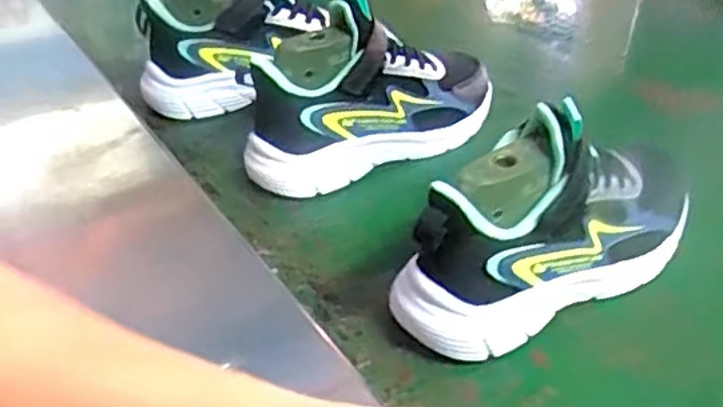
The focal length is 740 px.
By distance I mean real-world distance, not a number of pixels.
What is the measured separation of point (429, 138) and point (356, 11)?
0.417 ft

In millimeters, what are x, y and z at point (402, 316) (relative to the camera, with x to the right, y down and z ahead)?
(26, 71, 465)

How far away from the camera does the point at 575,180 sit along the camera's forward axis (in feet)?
1.45

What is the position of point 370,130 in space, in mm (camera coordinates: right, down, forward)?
(8, -59, 601)

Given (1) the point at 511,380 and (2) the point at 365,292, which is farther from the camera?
(2) the point at 365,292

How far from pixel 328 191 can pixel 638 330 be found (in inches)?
10.06

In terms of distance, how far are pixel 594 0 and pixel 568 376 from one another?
0.98 metres

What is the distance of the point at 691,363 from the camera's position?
462mm

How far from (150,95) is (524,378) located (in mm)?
439

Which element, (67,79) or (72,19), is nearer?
(72,19)

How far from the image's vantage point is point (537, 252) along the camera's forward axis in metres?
0.45

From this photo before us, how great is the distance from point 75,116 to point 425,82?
1002mm

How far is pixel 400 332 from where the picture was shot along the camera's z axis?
474 millimetres

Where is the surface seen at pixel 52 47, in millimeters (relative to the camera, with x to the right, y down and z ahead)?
(-524, -266, 1265)

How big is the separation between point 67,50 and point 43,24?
6.0 centimetres

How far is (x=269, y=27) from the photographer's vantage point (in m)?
0.70

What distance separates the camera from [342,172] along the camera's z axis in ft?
1.96

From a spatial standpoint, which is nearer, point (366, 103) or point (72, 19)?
point (366, 103)

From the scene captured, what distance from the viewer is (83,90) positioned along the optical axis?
1373 mm

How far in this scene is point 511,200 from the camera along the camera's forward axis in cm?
43.6

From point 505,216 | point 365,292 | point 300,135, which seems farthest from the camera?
point 300,135

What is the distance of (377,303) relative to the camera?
19.59 inches

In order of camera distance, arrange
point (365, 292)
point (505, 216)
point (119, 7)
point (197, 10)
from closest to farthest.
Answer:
point (505, 216), point (365, 292), point (197, 10), point (119, 7)
